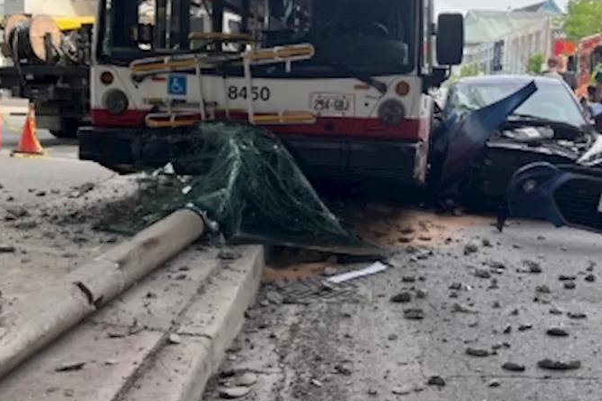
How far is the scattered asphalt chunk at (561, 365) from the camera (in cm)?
502.0
